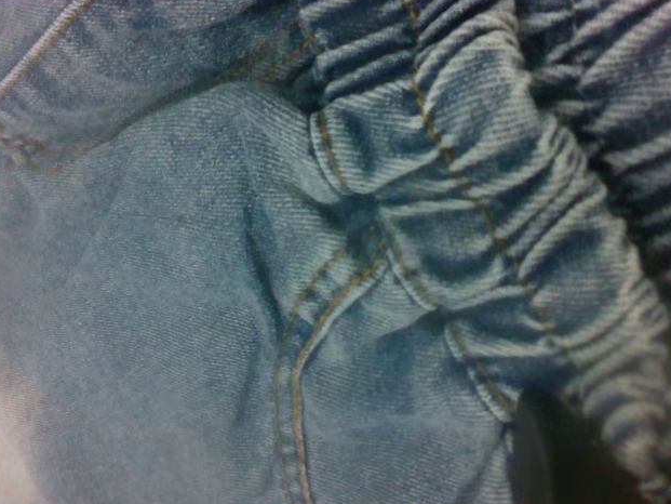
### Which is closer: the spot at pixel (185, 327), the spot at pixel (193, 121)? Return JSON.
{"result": "spot at pixel (193, 121)"}

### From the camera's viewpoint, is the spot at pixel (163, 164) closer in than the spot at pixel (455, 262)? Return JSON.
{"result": false}

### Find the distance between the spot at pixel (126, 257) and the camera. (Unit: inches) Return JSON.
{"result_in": 7.2}

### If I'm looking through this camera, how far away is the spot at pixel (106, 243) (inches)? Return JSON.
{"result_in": 7.3}

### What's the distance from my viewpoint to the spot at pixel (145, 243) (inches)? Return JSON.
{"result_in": 7.0}

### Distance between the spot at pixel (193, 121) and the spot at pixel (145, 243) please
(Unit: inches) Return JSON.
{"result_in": 1.5}

